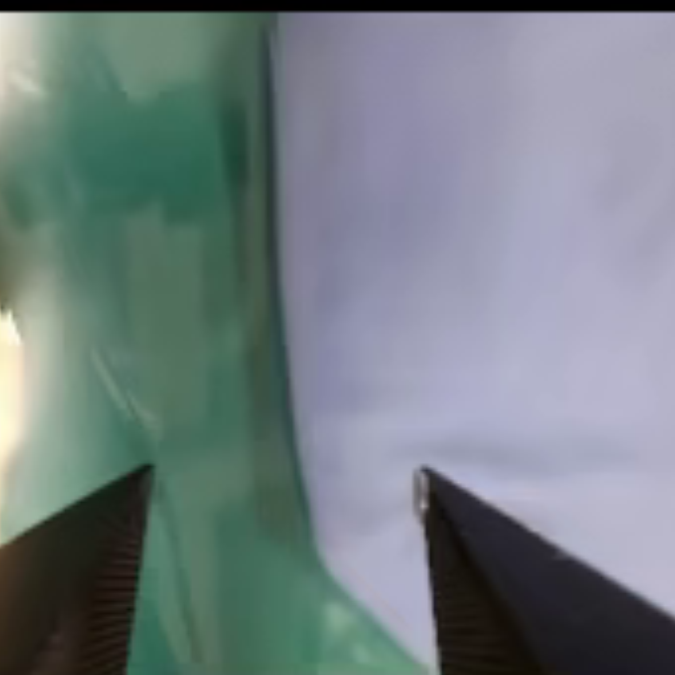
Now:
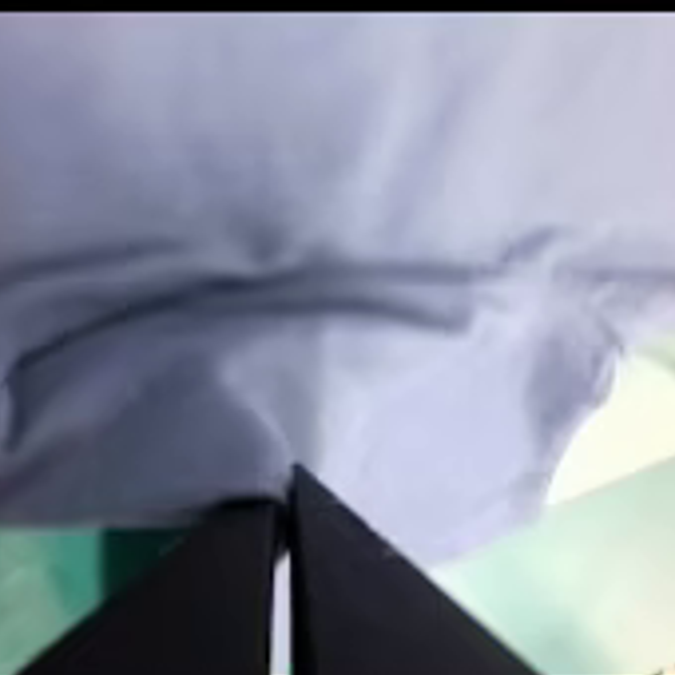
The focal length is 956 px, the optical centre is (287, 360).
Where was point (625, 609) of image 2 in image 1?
out of view
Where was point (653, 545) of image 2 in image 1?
out of view
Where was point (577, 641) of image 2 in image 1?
out of view
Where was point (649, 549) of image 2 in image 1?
out of view
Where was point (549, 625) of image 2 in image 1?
out of view
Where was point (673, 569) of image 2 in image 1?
out of view
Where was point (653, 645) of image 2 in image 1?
out of view
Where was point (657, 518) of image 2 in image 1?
out of view
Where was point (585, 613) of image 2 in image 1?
out of view
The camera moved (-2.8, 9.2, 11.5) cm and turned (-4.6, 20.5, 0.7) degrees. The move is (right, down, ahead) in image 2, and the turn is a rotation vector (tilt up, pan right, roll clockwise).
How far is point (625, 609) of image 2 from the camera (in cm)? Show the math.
Same point in image 1: out of view, so can't triangulate
Depth ≈ 46.4 cm
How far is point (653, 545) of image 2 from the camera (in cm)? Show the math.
Same point in image 1: out of view, so can't triangulate
Depth ≈ 45.0 cm
